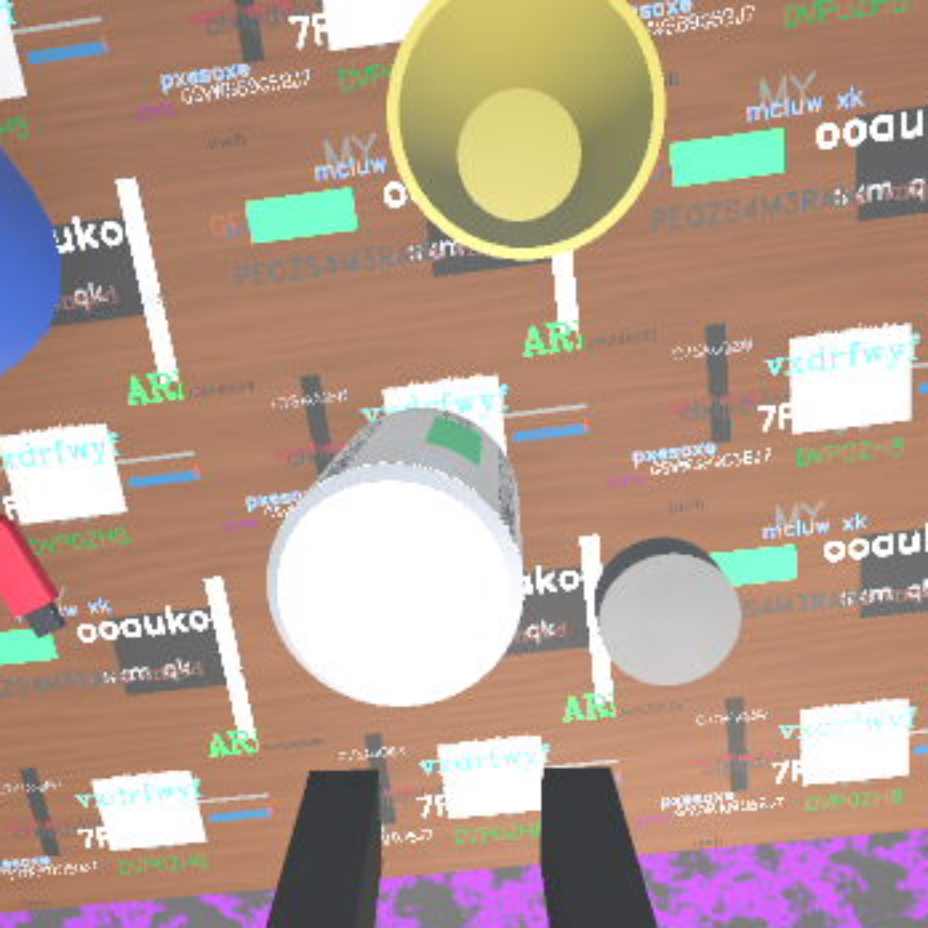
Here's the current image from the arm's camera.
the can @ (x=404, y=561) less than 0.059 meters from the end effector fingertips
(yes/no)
No
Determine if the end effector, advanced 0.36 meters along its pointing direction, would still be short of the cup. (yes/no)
No
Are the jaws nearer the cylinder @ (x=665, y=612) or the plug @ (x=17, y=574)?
cylinder
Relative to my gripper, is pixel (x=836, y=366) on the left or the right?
right
